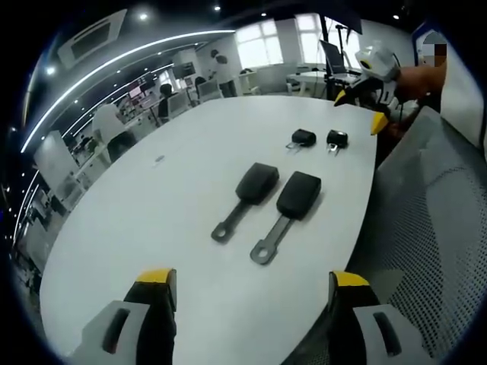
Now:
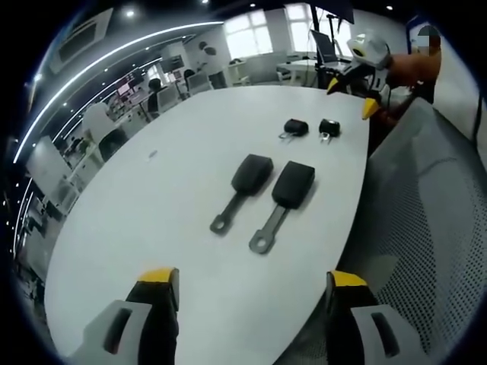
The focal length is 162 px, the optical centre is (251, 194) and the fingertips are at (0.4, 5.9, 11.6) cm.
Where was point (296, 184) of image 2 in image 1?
[302, 195]
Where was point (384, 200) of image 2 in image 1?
[391, 213]
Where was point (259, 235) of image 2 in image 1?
[261, 245]
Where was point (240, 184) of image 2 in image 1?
[245, 192]
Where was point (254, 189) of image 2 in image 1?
[259, 198]
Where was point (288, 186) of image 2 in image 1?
[293, 197]
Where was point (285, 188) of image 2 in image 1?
[290, 198]
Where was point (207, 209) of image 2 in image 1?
[210, 216]
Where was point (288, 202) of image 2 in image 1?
[292, 213]
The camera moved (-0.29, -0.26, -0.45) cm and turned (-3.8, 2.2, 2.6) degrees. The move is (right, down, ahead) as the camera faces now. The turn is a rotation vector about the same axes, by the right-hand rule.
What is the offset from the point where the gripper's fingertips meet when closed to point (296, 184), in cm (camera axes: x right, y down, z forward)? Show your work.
Same point in image 1: (302, 195)
Lens distortion: small
With the camera's turn undone = (302, 195) rotated by (3.8, -2.2, -2.6) degrees = (295, 182)
Parallax in y = 182 - 184 = -2 px, too small to triangulate
Depth by eye ≈ 23.7 cm
Right of the camera ≈ 6.8 cm
Down from the camera ≈ -1.4 cm
Offset = (right, down, depth) - fingertips = (6.8, -1.4, 23.7) - (0.4, 5.9, 11.6) = (6.4, -7.3, 12.1) cm
Is that point where the fingertips would close? no
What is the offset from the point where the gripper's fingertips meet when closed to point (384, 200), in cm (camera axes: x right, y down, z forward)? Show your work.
Same point in image 1: (391, 213)
Lens distortion: too large to triangulate
Depth by eye ≈ 19.9 cm
Right of the camera ≈ 21.7 cm
Down from the camera ≈ 1.0 cm
Offset = (right, down, depth) - fingertips = (21.7, 1.0, 19.9) - (0.4, 5.9, 11.6) = (21.3, -4.9, 8.3) cm
Is that point where the fingertips would close? no
